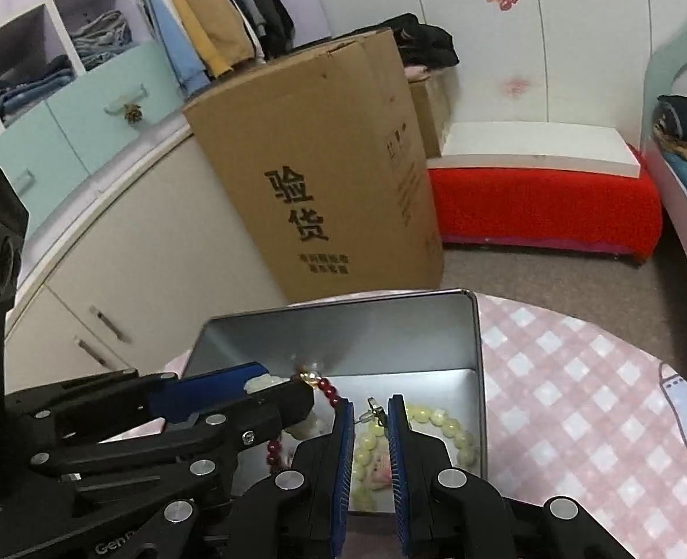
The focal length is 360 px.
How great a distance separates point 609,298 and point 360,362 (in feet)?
3.671

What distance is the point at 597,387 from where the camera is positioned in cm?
15.4

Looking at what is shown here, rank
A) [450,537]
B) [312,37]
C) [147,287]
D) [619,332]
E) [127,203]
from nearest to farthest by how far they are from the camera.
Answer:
[450,537]
[127,203]
[147,287]
[619,332]
[312,37]

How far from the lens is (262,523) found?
0.192 ft

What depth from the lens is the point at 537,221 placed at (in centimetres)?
102.5

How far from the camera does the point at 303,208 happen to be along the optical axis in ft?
2.824

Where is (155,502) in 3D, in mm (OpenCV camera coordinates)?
(-45, 50, 63)

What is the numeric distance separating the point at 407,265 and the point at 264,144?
452 mm

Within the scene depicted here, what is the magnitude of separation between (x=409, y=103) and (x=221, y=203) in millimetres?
560

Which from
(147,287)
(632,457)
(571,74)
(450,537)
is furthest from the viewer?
(571,74)

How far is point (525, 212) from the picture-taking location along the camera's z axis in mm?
1020

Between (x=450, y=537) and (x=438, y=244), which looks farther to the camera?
(x=438, y=244)

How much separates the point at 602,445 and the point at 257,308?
1.036 metres

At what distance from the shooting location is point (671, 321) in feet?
2.549

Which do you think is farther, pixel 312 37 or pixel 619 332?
pixel 312 37

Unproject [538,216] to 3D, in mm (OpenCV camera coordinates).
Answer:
(611, -217, 1009)

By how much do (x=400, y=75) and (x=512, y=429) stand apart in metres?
0.859

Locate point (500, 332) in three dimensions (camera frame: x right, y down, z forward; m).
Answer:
(0.095, 0.030, 0.202)

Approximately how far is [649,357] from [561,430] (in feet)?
0.252

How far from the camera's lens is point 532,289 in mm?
1066

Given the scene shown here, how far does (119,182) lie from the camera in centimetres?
68.9

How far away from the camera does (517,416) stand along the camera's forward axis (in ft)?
0.532

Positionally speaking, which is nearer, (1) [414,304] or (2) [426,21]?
(1) [414,304]
